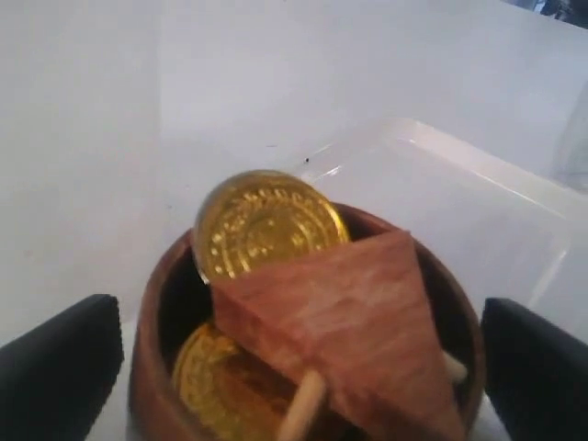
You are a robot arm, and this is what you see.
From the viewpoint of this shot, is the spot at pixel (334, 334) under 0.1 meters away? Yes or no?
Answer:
yes
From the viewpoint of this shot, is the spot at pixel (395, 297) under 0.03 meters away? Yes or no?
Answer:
no
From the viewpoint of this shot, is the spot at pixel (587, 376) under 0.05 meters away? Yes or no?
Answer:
no
